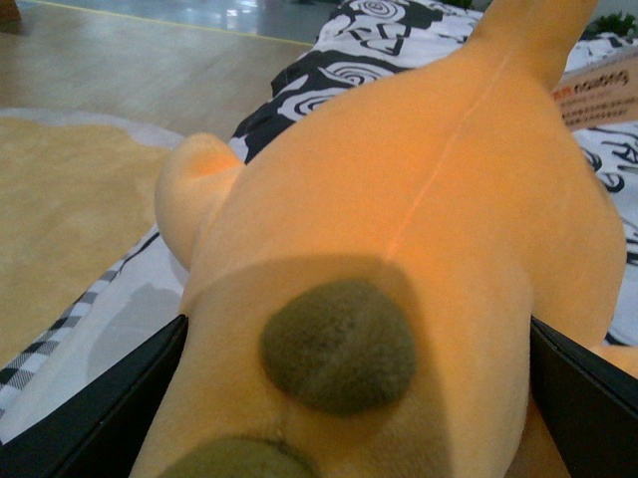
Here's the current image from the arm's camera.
Operator: Move the end effector until it points at the plush toy at (x=373, y=264) — how far in each direction, sideways and vertical?
1) right 0.2 centimetres, up 3.0 centimetres
2) right 0.2 centimetres, down 3.0 centimetres
Robot: 1
